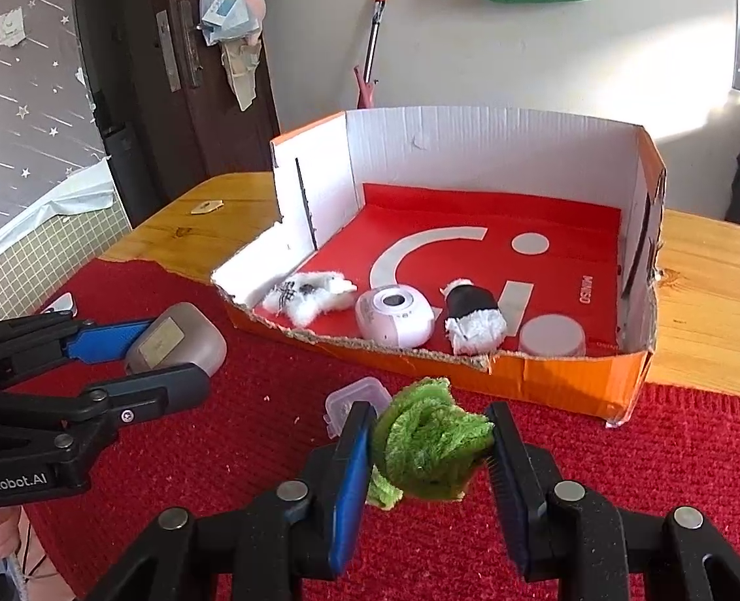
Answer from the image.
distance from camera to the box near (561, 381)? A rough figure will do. ~17 cm
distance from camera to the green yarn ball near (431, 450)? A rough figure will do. ~10 cm
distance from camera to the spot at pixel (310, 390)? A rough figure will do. ~24 cm
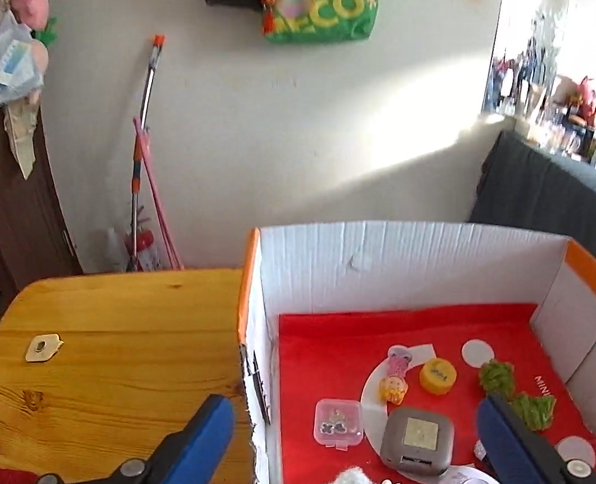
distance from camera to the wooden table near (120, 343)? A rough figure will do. ~30 cm
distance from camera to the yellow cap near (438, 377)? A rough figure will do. ~24 cm
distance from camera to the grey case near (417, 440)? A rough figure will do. ~19 cm
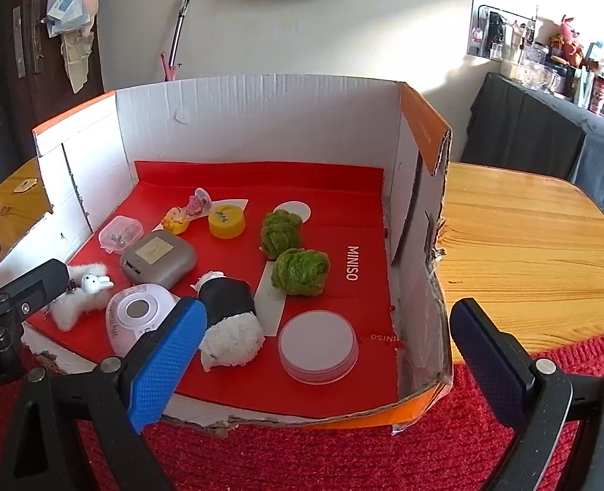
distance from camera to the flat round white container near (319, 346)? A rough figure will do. ~16 cm
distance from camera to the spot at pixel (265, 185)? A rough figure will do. ~30 cm
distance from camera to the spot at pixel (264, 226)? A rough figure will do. ~22 cm
